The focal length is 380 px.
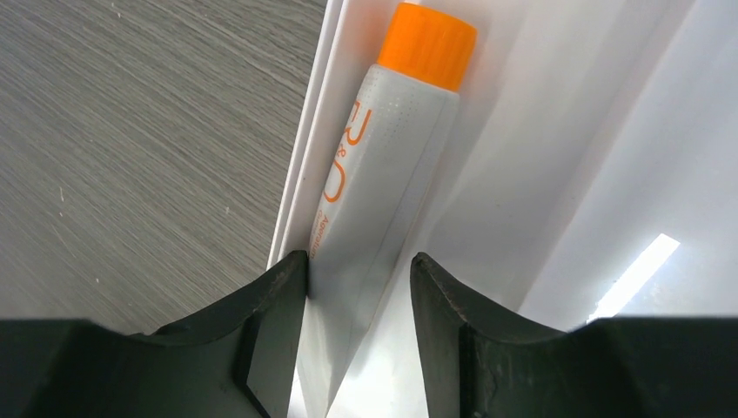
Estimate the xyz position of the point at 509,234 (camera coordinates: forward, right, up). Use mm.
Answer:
(137, 53, -8)

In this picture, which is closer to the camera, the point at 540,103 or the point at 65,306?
the point at 540,103

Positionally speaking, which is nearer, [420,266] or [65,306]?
[420,266]

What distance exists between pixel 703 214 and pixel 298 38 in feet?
0.51

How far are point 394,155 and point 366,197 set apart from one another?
0.054ft

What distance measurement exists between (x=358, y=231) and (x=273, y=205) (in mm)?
72

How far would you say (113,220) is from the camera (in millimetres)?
250

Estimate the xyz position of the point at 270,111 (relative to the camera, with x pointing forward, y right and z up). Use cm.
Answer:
(17.4, -4.3, 4.7)

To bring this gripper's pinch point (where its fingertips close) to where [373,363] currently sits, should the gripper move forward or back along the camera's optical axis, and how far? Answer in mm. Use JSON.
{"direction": "forward", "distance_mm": 30}

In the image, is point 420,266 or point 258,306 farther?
point 420,266

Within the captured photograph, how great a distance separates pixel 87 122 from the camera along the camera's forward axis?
0.23 metres

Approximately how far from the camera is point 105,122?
22.8 centimetres

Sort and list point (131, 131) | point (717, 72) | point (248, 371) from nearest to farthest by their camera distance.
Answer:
point (248, 371), point (717, 72), point (131, 131)

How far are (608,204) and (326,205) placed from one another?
9.3 centimetres

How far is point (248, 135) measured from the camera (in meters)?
0.18

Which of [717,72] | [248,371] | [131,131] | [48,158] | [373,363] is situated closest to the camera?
[248,371]

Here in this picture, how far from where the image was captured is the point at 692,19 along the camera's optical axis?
102 millimetres

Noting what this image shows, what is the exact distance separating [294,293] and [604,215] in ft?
0.34

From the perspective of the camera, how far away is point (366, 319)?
14.6 cm

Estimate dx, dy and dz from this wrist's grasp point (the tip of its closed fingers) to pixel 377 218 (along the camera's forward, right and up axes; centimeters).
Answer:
(-2.2, 0.7, 1.7)

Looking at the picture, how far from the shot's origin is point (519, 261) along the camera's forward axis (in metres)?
0.14

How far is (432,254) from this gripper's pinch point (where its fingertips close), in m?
0.03

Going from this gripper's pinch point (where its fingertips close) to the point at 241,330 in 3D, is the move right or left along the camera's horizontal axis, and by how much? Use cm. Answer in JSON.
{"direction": "left", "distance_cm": 2.1}

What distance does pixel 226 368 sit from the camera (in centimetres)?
6.2

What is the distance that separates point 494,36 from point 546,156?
4.3cm

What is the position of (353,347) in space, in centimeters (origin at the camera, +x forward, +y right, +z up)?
(15.0, -0.4, -5.3)

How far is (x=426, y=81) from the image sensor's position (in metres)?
0.11
